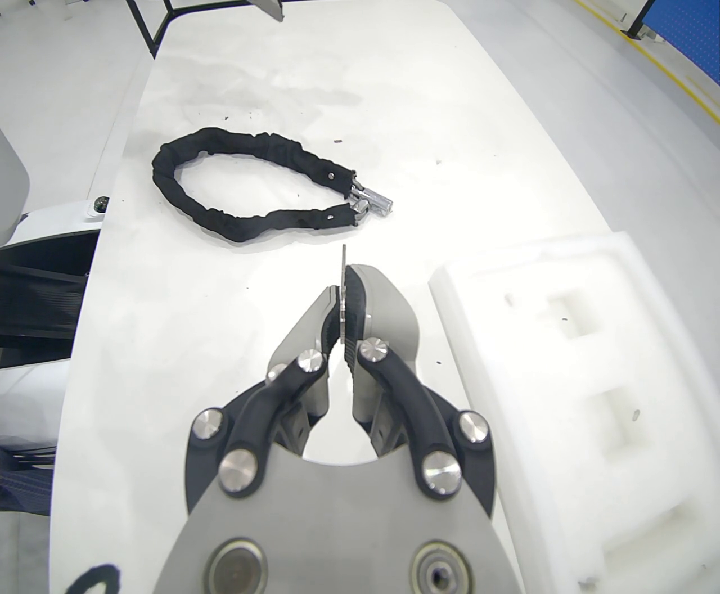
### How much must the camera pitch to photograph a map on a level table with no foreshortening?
Around 22°.

